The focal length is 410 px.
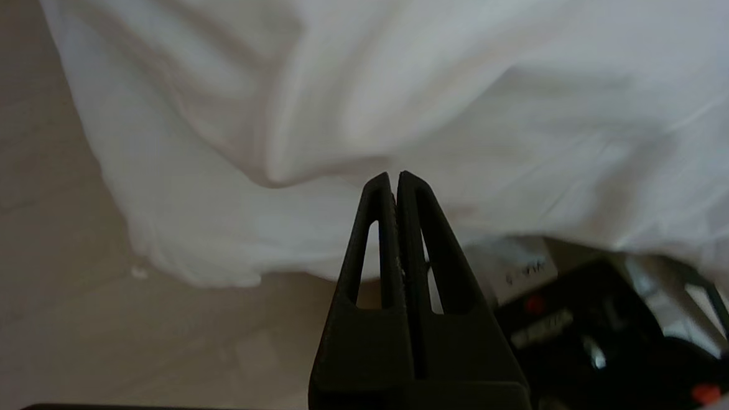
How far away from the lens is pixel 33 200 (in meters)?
0.740

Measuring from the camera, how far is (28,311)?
28.56 inches

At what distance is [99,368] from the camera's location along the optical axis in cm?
72.7

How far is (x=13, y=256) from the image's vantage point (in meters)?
0.721

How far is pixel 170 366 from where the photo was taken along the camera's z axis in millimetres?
747

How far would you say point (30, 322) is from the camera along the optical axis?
2.390 feet
